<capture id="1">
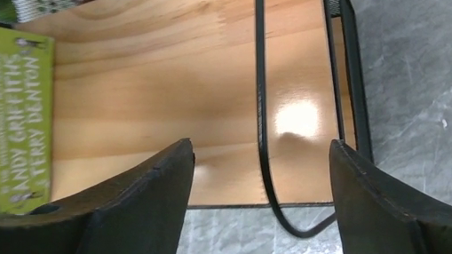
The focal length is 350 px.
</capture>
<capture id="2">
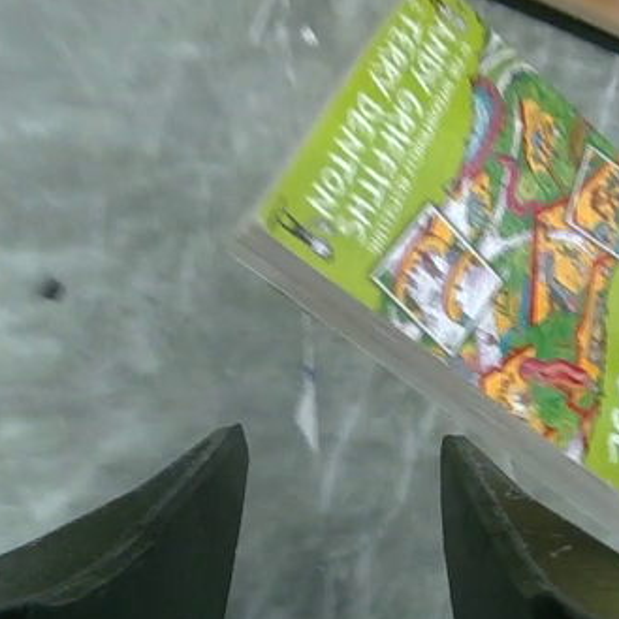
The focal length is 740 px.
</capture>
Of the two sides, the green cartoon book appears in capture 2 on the right.
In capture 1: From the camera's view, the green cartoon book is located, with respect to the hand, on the left.
